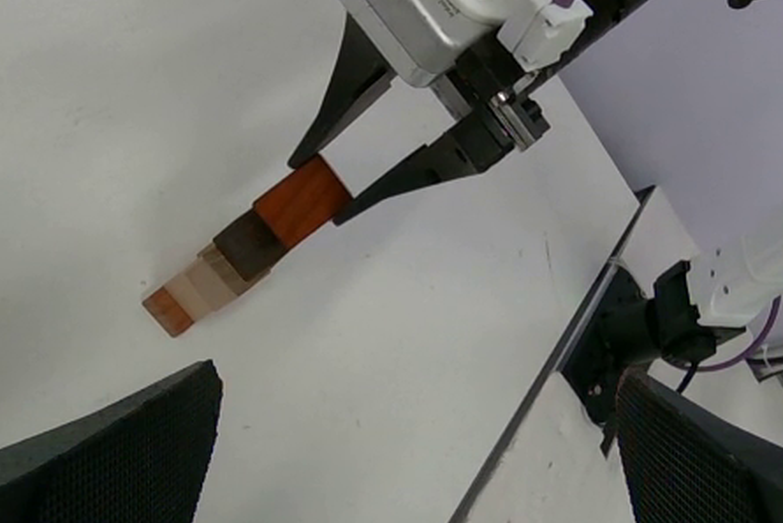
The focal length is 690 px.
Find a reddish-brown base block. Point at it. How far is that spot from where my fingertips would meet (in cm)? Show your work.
Where the fingertips would meet: at (413, 377), depth ~ 14.9 cm
Reddish-brown base block: at (162, 309), depth ~ 42.5 cm
Forward = object depth - fingertip depth = 42.5 - 14.9 = 27.6 cm
Right of the fingertips ~ -16.6 cm
Down from the fingertips ~ -0.9 cm
Distance = sqrt(forward**2 + right**2 + down**2) = sqrt(27.6**2 + (-16.6)**2 + (-0.9)**2) = 32.2 cm
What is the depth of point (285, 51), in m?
0.567
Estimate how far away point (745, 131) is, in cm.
84.2
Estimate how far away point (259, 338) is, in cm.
47.4
